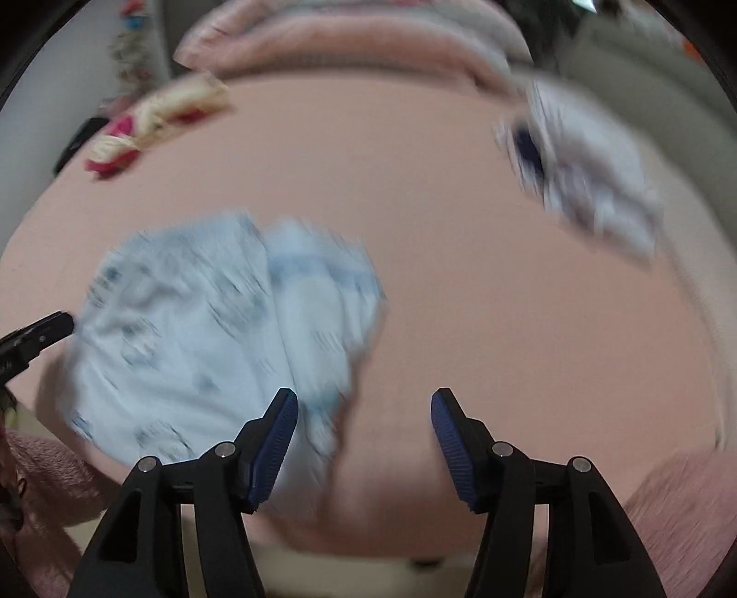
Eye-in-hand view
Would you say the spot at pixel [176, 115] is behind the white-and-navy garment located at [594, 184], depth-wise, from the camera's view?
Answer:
yes
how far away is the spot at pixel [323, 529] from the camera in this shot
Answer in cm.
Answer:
The spot at pixel [323, 529] lies at roughly 11.1 centimeters from the camera.
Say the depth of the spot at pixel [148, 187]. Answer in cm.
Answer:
The z-distance from the camera to the spot at pixel [148, 187] is 25.1 centimeters.
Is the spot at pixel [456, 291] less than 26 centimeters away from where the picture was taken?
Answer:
yes
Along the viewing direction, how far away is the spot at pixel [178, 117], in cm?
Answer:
From where the picture was taken, the spot at pixel [178, 117] is about 35.0 centimeters away.
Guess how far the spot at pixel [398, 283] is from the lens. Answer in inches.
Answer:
Relative to the camera, the spot at pixel [398, 283] sits at a depth of 7.2 inches.
